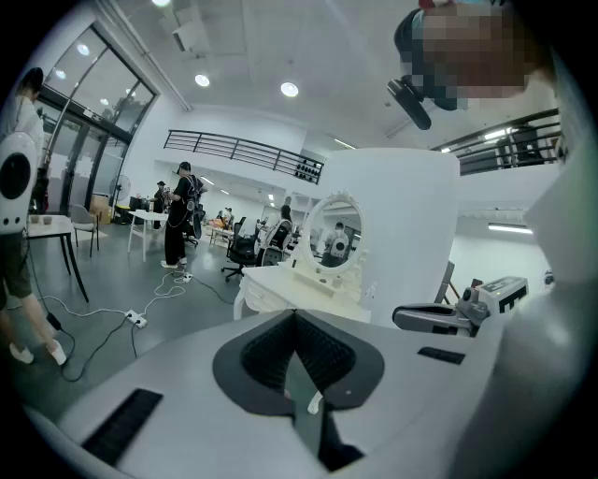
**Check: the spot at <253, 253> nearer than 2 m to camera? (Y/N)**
N

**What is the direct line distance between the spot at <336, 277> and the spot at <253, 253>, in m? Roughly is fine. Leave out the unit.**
1.9

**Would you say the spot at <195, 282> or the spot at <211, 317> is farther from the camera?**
spot at <195, 282>

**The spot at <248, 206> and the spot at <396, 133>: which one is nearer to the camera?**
spot at <396, 133>

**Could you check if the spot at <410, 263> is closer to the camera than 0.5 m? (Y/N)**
N

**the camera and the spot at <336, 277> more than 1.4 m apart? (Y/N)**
N

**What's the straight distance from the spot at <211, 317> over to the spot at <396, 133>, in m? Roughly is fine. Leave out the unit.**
7.0

